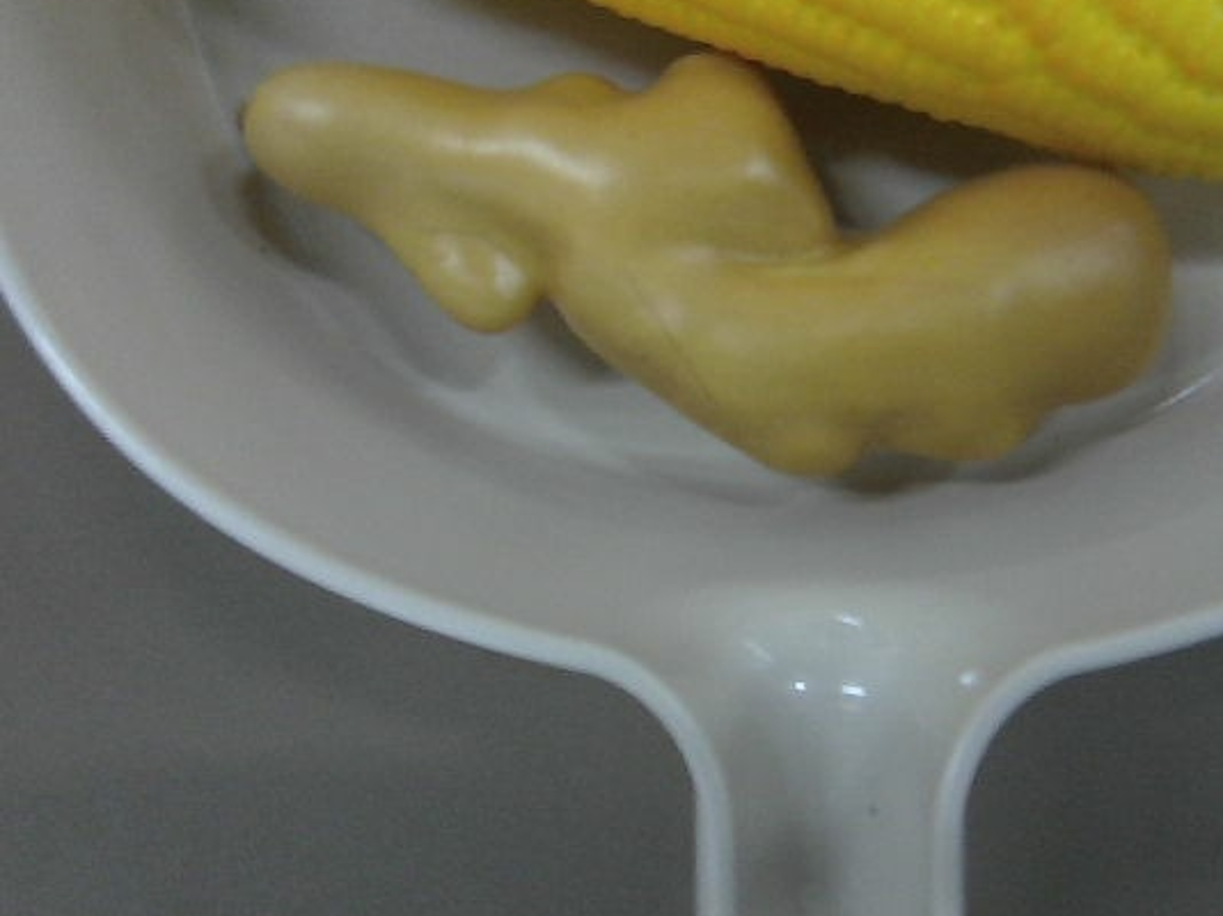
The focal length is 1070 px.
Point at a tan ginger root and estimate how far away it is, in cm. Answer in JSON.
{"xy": [665, 209], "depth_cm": 14.7}
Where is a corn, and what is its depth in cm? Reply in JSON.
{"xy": [1169, 42], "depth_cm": 14.0}
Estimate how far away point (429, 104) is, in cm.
15.0
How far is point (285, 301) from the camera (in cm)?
17.1
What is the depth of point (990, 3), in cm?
13.9
